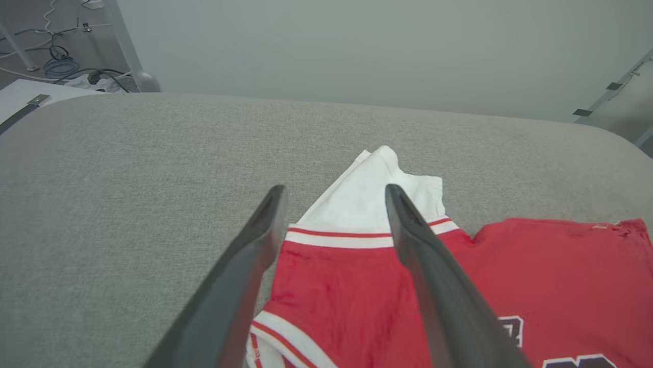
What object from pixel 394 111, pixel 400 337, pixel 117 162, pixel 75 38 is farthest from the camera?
pixel 75 38

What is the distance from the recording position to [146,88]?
22.63 inches

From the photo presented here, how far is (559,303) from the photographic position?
0.215 meters

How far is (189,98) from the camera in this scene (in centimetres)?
33.9

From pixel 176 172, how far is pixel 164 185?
0.018 m

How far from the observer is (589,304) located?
0.219m

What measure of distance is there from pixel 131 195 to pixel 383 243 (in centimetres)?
23.6

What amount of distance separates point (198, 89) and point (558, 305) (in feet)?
2.344

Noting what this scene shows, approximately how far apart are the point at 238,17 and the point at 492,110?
673 millimetres

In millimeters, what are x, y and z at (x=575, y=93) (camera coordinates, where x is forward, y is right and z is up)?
(648, 679, 220)

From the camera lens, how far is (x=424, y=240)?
3.08 inches

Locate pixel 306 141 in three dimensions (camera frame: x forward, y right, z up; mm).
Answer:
(301, -23, 40)

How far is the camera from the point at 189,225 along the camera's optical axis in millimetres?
214

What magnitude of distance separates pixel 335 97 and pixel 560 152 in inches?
17.82

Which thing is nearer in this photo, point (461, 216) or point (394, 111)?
point (461, 216)

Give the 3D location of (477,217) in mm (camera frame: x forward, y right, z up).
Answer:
(262, 162, -46)

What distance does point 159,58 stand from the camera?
52.6 centimetres

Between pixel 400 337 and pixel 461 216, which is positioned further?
pixel 461 216

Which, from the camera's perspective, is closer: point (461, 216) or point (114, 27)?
point (461, 216)

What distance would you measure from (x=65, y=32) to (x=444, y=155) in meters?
1.712

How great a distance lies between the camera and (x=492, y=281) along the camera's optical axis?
217 mm

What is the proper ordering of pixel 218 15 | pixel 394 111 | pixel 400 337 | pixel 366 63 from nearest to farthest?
pixel 400 337
pixel 394 111
pixel 218 15
pixel 366 63

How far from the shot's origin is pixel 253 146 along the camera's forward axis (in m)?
0.283
